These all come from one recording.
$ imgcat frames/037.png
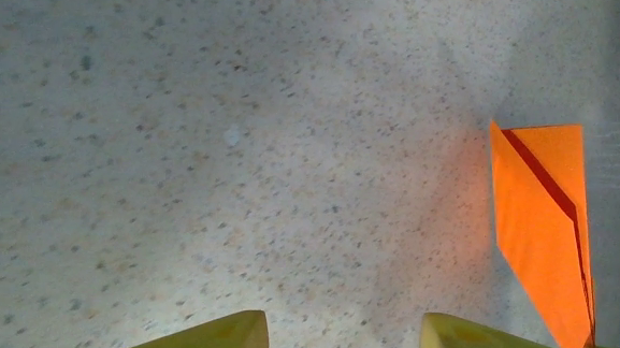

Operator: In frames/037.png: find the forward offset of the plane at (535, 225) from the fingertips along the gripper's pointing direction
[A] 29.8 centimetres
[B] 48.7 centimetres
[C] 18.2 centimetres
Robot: [C]
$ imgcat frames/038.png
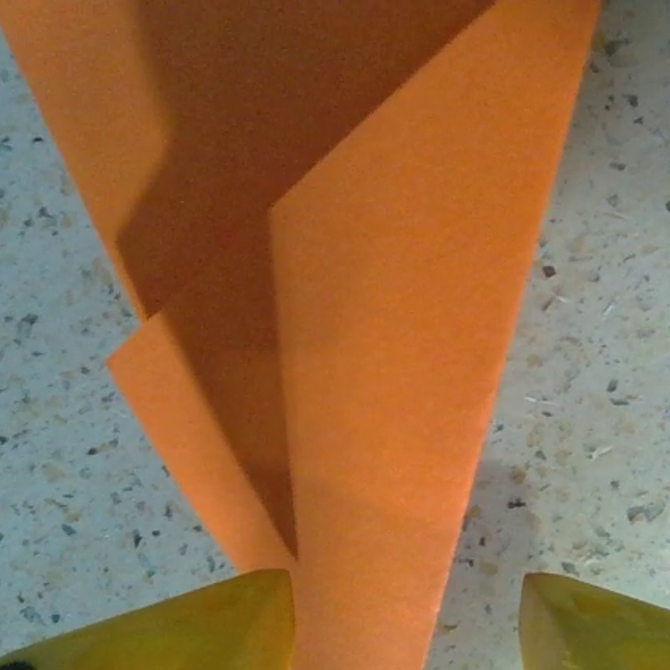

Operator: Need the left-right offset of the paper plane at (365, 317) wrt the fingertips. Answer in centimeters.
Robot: 0.7 centimetres left.
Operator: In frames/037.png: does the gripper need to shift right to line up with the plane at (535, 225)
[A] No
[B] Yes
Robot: [B]
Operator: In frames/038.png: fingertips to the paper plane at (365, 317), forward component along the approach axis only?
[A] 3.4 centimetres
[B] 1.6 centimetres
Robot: [A]
